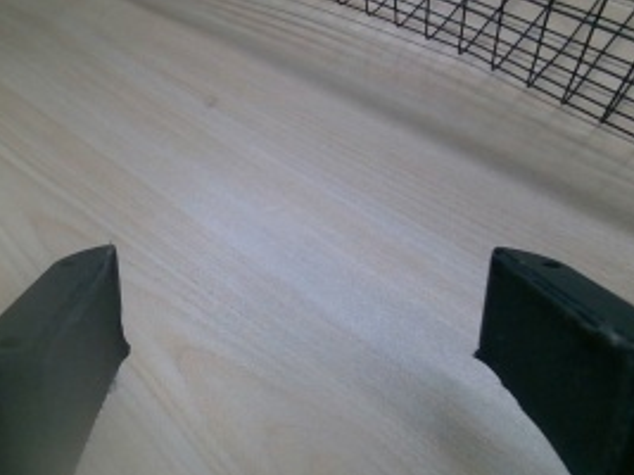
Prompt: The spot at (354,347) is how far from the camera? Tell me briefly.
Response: 14.9 cm, roughly.

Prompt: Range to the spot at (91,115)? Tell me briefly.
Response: Looks like 20.8 cm.

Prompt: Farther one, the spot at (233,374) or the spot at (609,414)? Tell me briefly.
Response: Looks like the spot at (233,374).

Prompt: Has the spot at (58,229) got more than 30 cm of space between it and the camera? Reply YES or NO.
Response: NO.

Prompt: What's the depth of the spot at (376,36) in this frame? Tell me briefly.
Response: Depth: 20.3 cm.

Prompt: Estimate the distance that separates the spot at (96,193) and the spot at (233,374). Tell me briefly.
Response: My estimate is 9.1 cm.

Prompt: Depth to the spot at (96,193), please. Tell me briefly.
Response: 18.8 cm, roughly.

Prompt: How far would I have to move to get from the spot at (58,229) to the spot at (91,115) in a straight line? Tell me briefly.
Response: Best guess: 5.5 cm.

